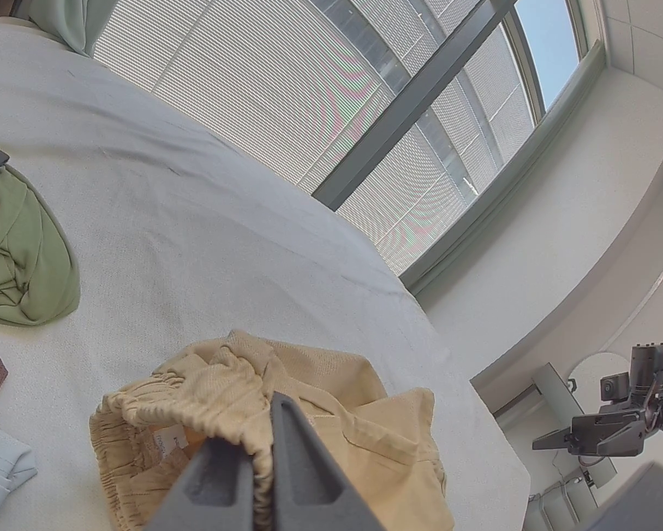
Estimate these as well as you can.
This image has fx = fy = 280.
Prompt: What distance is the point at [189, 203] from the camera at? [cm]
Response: about 41 cm

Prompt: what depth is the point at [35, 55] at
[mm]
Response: about 298 mm

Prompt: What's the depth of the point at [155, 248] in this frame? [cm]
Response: about 28 cm

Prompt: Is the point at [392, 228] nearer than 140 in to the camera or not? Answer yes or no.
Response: yes

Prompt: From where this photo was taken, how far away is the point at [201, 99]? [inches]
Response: about 37 in

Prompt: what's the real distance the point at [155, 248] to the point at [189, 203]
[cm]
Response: about 16 cm

